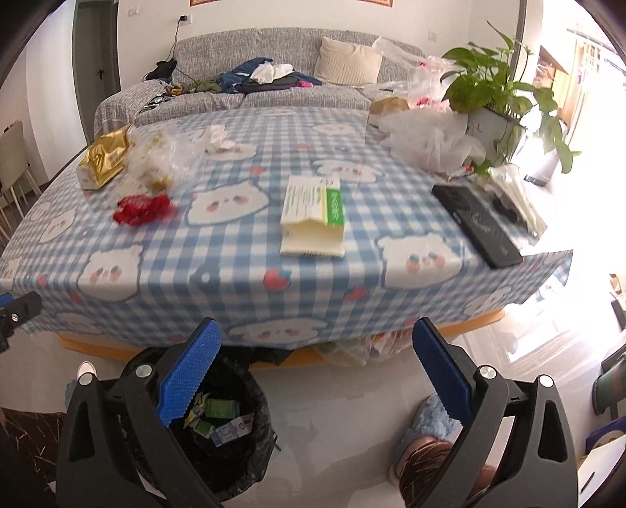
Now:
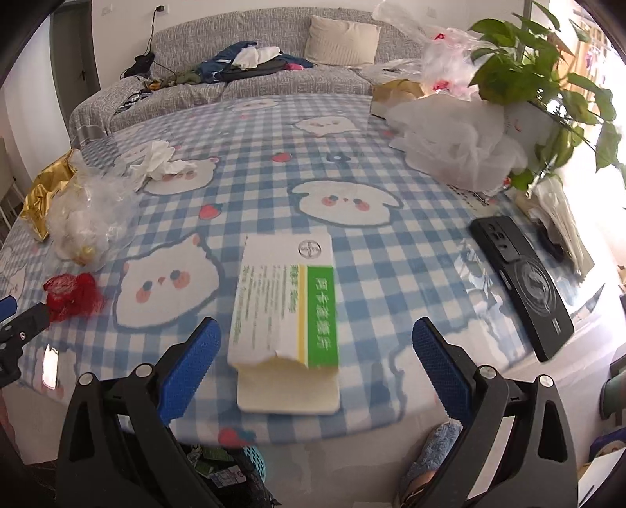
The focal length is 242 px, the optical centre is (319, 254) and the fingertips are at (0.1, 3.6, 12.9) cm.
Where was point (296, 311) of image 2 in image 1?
[320, 204]
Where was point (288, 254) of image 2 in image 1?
[315, 182]
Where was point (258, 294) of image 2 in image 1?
[298, 197]
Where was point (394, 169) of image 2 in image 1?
[381, 157]
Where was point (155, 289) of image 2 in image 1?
[222, 205]
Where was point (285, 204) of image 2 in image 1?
[308, 169]
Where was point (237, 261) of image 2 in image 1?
[280, 192]
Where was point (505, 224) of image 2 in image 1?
[461, 190]
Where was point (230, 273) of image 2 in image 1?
[275, 197]
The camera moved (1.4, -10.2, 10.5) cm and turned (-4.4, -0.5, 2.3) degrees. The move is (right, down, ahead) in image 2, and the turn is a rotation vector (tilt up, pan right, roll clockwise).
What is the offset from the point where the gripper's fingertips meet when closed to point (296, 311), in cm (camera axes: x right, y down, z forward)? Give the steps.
Match in image 1: (320, 204)
Lens distortion: small
Corrected for the turn = (320, 204) rotated by (4.4, 0.5, -2.3) degrees = (320, 184)
Parallax in y = 184 - 311 = -127 px
Pixels from centre = 184 - 254 = -70 px
Depth = (focal length × move down - pixels from centre × move ahead) / parallax = (242 × (-10.2) - (-70) × 10.5) / (-127) = (-2468.4 - (-735)) / (-127) = -1733.4 / (-127) = 13.6 cm
Right of the camera = (x - centre x) × depth / focal length = (296 - 319) × 13.6 / 242 = -1.3 cm
Down from the camera = (y - centre y) × depth / focal length = (311 - 254) × 13.6 / 242 = 3.2 cm
From the fingertips = (right, down, depth) - fingertips = (-1.3, 3.2, 13.6) - (0.1, 3.6, 12.9) = (-1.4, -0.4, 0.7) cm
Would the fingertips close on that exact spot? maybe
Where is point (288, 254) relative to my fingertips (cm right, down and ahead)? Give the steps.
Match in image 1: (315, 182)
Lens distortion: small
Corrected for the turn = (315, 182) rotated by (4.4, 0.5, -2.3) degrees = (314, 161)
Parallax in y = 161 - 254 = -93 px
Pixels from centre = 161 - 254 = -93 px
Depth = (focal length × move down - pixels from centre × move ahead) / parallax = (242 × (-10.2) - (-93) × 10.5) / (-93) = (-2468.4 - (-976.5)) / (-93) = -1491.9 / (-93) = 16.0 cm
Right of the camera = (x - centre x) × depth / focal length = (288 - 319) × 16.0 / 242 = -2.0 cm
Down from the camera = (y - centre y) × depth / focal length = (254 - 254) × 16.0 / 242 = 0.0 cm
From the fingertips = (right, down, depth) - fingertips = (-2.0, 0.0, 16.0) - (0.1, 3.6, 12.9) = (-2.1, -3.6, 3.1) cm
Would the fingertips close on that exact spot? no
